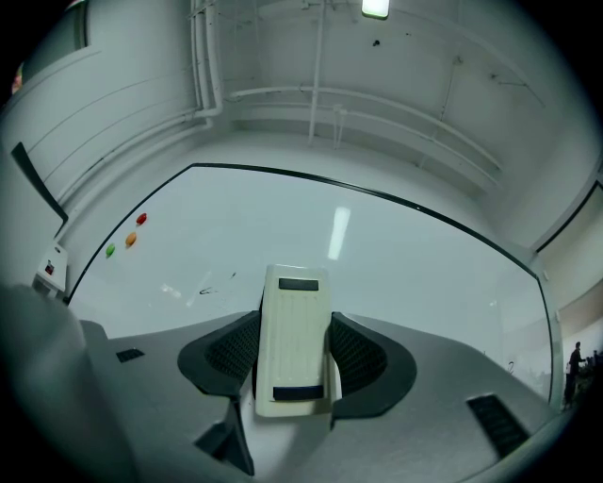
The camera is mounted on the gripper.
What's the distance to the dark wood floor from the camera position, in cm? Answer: No dark wood floor in view, so I can't say.
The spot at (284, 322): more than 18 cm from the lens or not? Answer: no
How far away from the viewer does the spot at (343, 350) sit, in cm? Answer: Roughly 7.3 cm from the viewpoint.
